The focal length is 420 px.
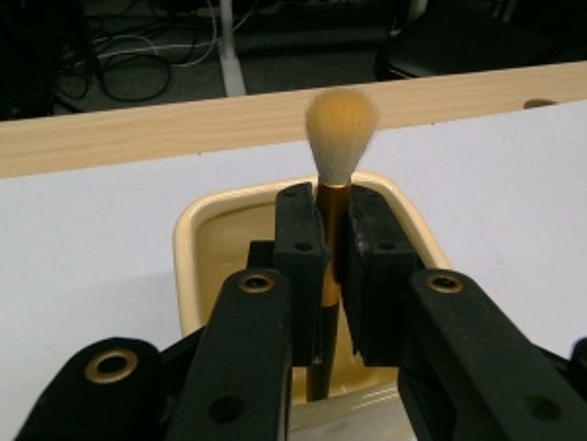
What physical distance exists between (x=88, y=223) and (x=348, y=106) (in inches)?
9.27

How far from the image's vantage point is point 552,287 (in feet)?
0.839

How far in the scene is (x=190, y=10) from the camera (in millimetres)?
1840

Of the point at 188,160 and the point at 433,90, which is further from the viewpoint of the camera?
the point at 433,90

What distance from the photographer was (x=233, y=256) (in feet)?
0.545

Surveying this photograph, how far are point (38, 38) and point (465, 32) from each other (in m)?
1.414

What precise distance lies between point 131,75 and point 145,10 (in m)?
0.412

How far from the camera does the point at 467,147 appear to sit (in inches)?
13.47

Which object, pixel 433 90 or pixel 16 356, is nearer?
pixel 16 356

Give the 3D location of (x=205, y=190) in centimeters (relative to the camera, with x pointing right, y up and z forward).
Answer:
(-6.1, 2.1, 29.5)

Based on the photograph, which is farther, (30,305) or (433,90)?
(433,90)

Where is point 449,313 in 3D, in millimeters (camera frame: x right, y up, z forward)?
(25, -15, 66)

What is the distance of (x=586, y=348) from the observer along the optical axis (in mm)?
61

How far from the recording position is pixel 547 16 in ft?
3.480

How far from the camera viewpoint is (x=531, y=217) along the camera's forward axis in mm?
294

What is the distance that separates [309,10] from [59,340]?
2.148 meters

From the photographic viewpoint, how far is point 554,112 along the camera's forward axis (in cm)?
38.1

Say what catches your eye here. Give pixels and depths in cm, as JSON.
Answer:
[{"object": "cream container", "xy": [211, 246], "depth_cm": 15.5}, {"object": "brush", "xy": [336, 172], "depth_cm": 9.7}]
